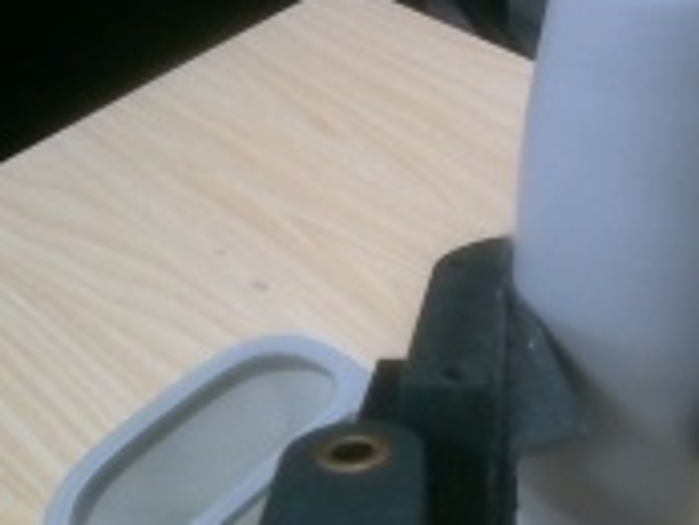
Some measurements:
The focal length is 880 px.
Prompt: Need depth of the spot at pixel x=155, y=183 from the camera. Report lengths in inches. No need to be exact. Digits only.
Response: 19

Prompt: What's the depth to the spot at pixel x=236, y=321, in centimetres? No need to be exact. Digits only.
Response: 40

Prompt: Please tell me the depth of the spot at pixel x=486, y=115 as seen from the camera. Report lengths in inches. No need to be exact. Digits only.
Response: 18

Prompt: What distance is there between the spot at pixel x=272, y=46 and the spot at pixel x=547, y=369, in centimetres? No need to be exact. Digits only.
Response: 50

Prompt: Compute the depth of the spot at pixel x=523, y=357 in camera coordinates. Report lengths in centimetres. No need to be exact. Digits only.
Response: 9

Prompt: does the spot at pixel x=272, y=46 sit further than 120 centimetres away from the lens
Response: No

